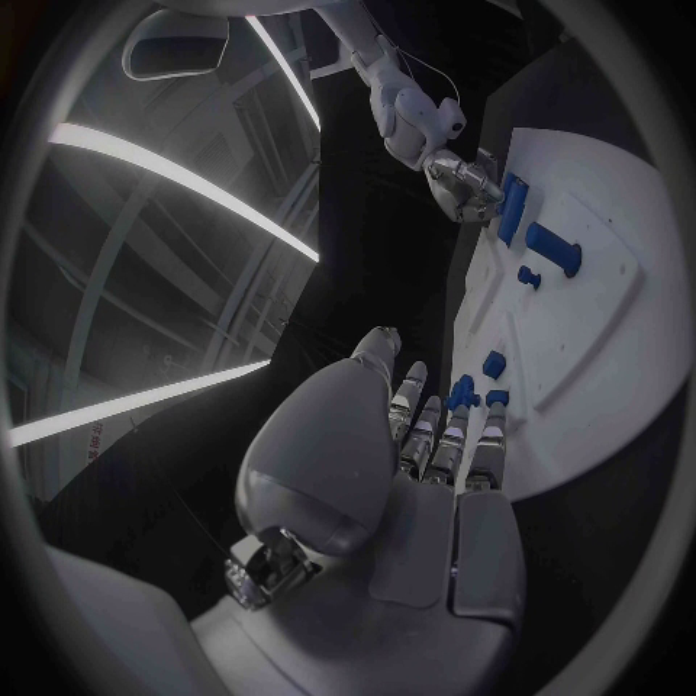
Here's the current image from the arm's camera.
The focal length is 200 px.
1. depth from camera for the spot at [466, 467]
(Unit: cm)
about 17.1 centimeters
